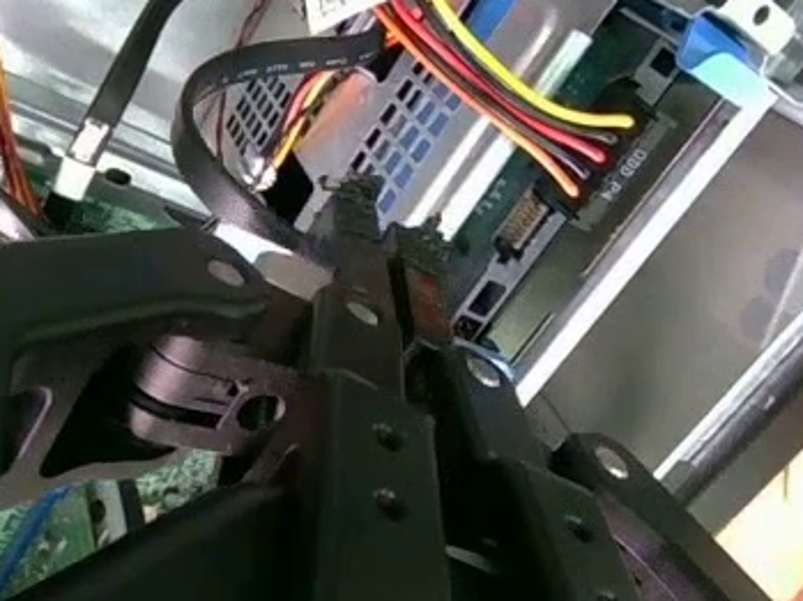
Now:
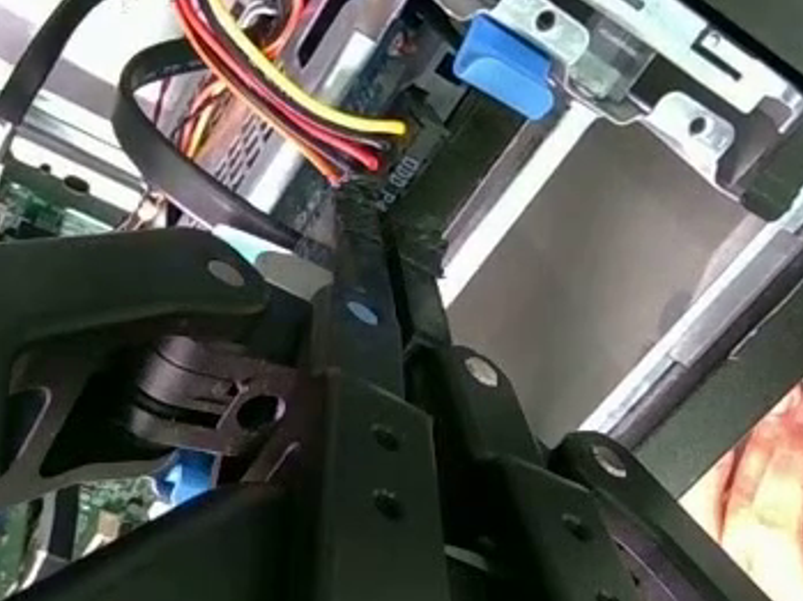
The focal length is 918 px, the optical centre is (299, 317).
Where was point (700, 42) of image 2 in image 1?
out of view
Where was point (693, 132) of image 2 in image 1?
out of view
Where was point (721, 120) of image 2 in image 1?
out of view
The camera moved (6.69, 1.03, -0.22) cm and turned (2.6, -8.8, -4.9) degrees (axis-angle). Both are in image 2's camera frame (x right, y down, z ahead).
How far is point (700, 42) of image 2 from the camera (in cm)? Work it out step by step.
Same point in image 1: out of view, so can't triangulate
Estimated depth ~ 14.0 cm
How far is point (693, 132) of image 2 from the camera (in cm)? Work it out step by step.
Same point in image 1: out of view, so can't triangulate
Estimated depth ~ 15.9 cm
